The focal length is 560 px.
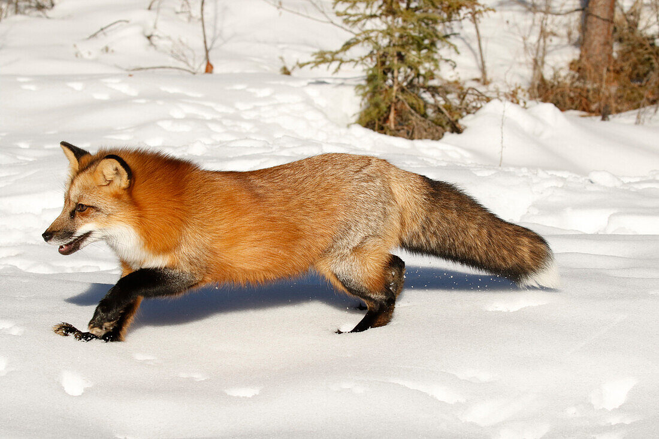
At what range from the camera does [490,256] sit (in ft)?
12.2

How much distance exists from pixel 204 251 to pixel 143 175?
62cm

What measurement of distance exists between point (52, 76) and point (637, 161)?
10.00 m

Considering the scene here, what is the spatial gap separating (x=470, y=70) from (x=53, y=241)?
12.6 metres

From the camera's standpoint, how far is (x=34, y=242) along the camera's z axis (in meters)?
5.39

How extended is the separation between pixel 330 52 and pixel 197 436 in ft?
26.3

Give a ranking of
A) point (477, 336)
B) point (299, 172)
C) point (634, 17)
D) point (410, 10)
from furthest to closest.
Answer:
point (634, 17)
point (410, 10)
point (299, 172)
point (477, 336)

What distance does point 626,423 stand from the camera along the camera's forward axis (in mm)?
2254

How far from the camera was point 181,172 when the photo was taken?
11.8 feet

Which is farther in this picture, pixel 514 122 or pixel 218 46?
pixel 218 46

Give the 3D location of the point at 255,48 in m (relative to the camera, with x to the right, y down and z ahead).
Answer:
(-1.87, -4.32, 14.20)

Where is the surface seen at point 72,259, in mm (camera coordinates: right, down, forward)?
(-2358, 369, 5172)

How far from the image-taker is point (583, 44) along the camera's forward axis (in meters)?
12.9

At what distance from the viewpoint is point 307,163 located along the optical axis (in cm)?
390

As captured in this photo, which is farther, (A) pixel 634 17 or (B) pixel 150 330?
(A) pixel 634 17

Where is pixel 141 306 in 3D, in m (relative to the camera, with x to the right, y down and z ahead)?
(-1.37, 0.63, 4.11)

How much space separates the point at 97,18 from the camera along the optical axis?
1407cm

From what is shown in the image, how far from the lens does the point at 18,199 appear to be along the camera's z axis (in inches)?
234

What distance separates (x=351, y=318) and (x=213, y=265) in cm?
104

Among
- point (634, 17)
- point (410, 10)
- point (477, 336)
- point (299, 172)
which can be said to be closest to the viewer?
point (477, 336)

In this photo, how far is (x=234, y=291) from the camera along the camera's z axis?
14.8 ft

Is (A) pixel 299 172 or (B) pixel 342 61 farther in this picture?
(B) pixel 342 61

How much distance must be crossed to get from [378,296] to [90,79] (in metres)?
8.41
